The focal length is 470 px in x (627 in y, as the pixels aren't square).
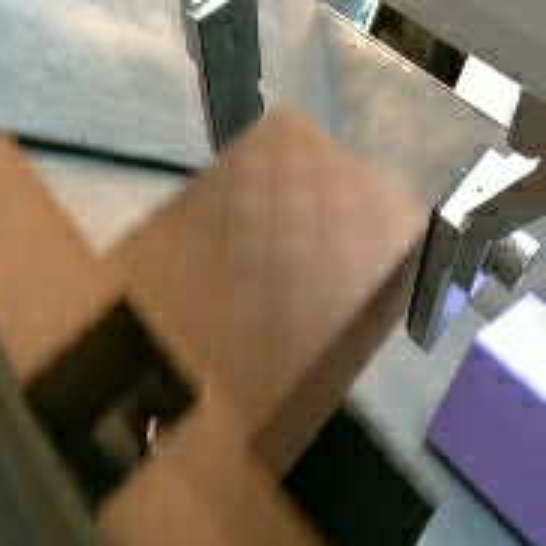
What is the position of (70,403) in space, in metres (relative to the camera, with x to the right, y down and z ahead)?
(-0.054, 0.026, 0.126)

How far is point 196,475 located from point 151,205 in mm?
229

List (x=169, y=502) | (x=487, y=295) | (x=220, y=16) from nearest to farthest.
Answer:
1. (x=169, y=502)
2. (x=220, y=16)
3. (x=487, y=295)

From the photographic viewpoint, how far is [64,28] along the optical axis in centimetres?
31.3

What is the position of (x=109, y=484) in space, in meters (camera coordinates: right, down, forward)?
(-0.047, 0.046, 0.135)

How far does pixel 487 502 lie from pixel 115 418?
19.1 centimetres

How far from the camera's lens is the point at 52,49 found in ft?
0.994

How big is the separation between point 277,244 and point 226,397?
0.038 m

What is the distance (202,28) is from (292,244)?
0.055 m

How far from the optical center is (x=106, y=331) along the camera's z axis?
12.7cm

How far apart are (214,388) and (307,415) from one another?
26 millimetres

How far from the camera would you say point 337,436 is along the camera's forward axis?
5.42 inches

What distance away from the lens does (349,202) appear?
0.138 m

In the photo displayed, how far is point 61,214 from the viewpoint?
140mm

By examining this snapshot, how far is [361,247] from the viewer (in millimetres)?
129

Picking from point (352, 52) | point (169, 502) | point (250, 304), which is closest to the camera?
point (169, 502)

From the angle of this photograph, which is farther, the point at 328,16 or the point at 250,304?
the point at 328,16

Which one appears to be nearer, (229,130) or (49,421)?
(49,421)

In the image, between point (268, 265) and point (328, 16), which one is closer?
point (268, 265)

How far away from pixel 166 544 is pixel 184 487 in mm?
10

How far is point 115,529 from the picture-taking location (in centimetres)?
9.4

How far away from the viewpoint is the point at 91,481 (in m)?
0.133

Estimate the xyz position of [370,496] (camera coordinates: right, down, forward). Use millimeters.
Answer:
(28, 49, 132)
